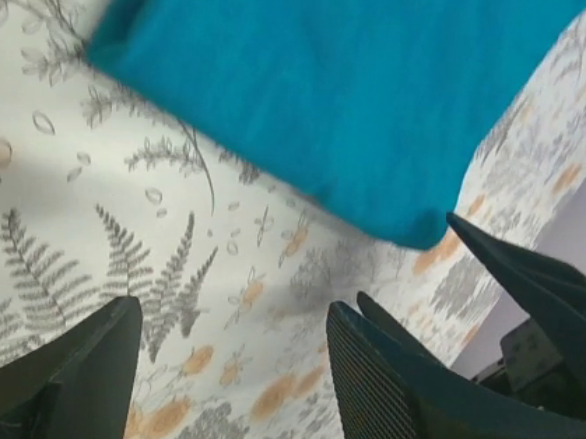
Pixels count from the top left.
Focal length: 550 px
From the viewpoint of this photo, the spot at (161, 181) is nineteen centimetres away.
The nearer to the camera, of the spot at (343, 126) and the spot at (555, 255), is the spot at (343, 126).
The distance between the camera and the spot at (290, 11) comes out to seventeen centimetres.
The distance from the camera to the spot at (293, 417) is forty-two centimetres.
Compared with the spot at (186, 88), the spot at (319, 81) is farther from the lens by four centimetres.
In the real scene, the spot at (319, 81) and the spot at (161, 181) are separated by seven centimetres, point to point.
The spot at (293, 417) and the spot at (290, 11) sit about thirty-three centimetres from each other.
